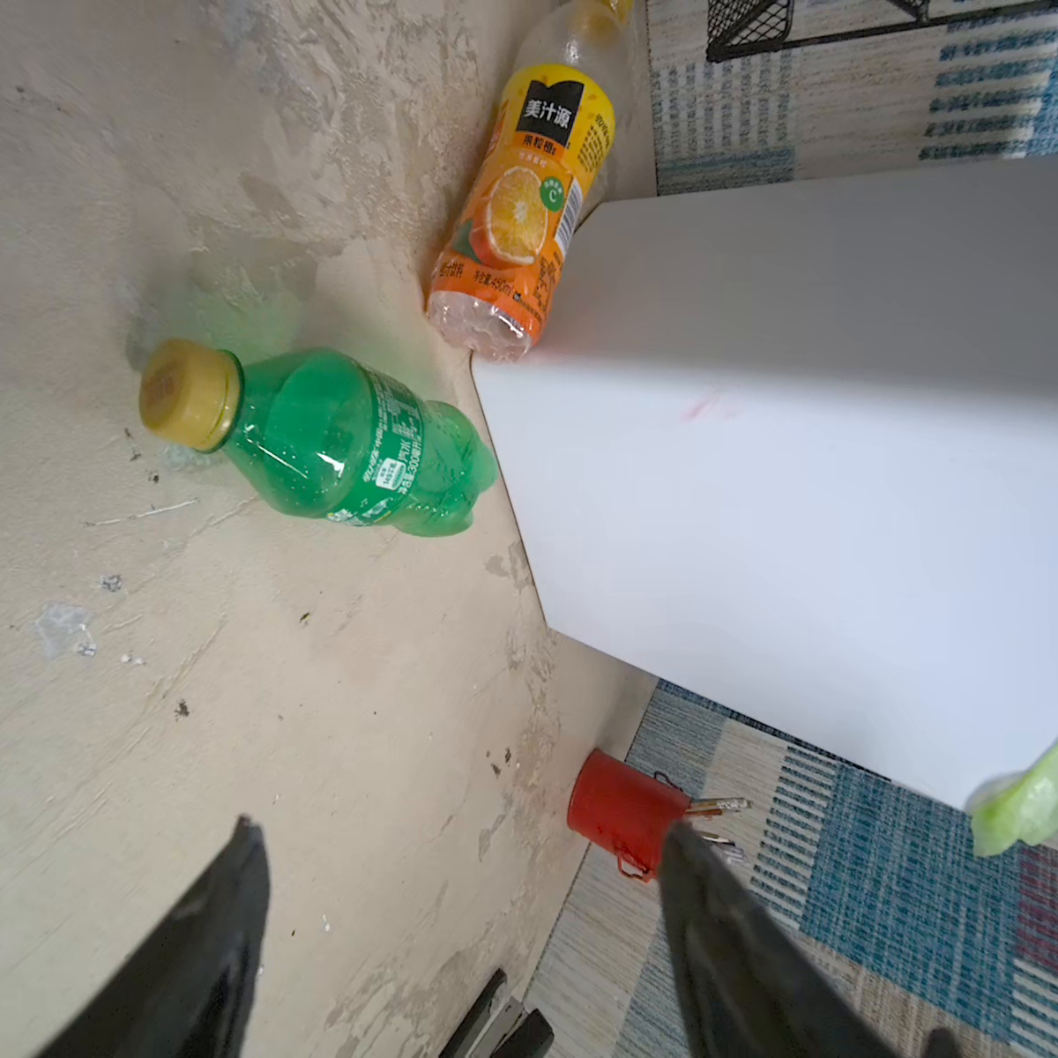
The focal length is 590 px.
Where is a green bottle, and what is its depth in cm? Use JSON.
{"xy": [353, 453], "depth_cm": 21.1}
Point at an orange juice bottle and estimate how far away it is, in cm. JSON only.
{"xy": [540, 182], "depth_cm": 28.3}
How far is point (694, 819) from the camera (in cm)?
64.6
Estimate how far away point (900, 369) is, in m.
0.230
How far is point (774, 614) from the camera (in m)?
0.331
